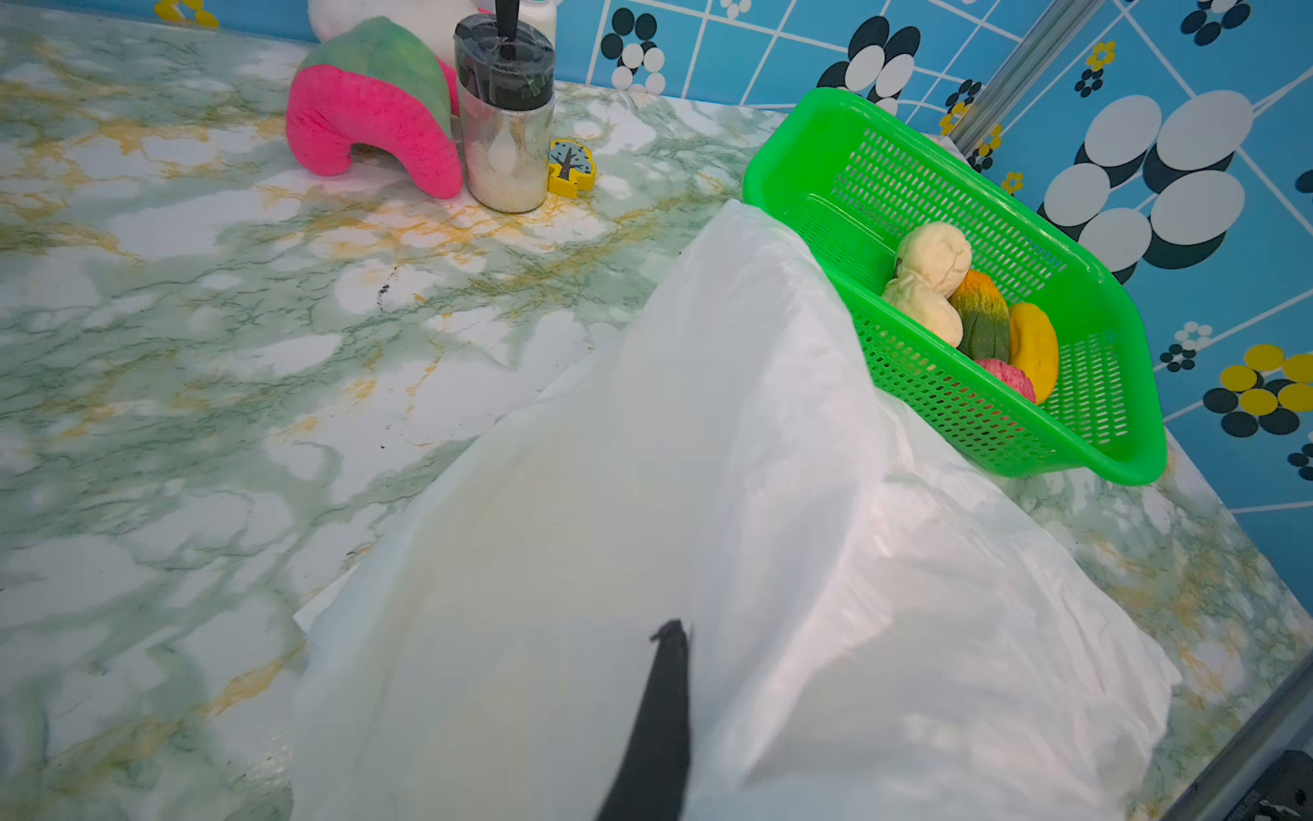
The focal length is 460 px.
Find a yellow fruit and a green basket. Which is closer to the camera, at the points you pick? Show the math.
Yellow fruit: at (1032, 329), depth ~ 45.3 cm
Green basket: at (850, 178), depth ~ 50.7 cm
Compare the depths: 45.3 < 50.7
Closer: yellow fruit
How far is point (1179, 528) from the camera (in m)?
0.467
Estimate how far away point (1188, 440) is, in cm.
57.3
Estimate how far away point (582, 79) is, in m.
0.527
